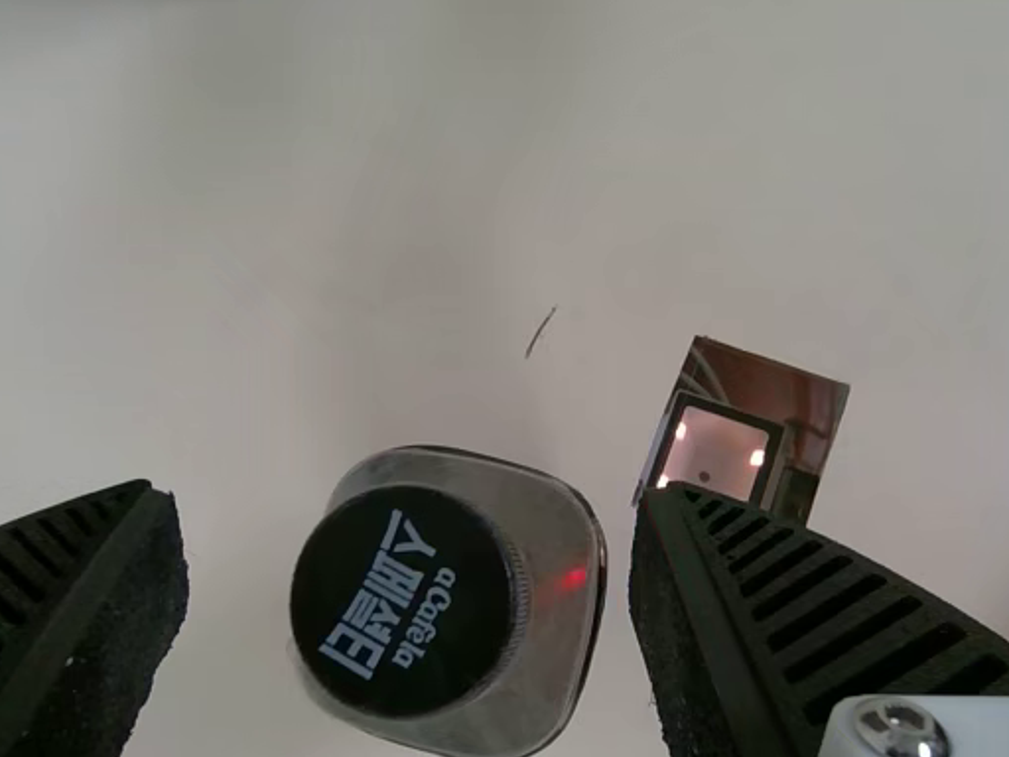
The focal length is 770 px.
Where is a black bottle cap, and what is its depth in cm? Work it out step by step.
Location: (404, 604)
Opposite edges: (292, 602), (521, 602)
Apparent size = 521 - 292 = 229 px
True size ~ 3.8 cm
Depth = focal length * true size / apparent size = 770 * 3.8 / 229 = 12.8 cm
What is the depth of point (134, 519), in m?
0.109
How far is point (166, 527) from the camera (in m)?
0.115
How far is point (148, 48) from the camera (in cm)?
35.3
